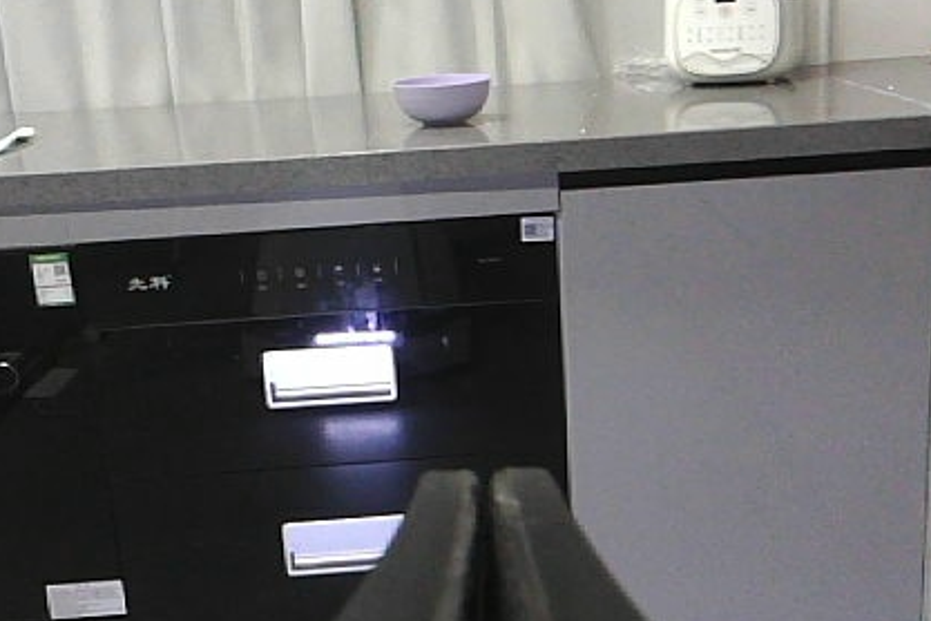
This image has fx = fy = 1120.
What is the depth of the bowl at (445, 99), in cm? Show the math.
Real span ≈ 11.5 cm
Endpoints: (396, 99), (485, 99)
Span in pixels = 485 - 396 = 89 px
Depth = focal length * real span / span in pixels = 1120 * 11.5 / 89 = 144.7 cm
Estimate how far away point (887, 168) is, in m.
1.324
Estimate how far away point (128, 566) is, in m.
1.463
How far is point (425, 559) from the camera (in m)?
0.095
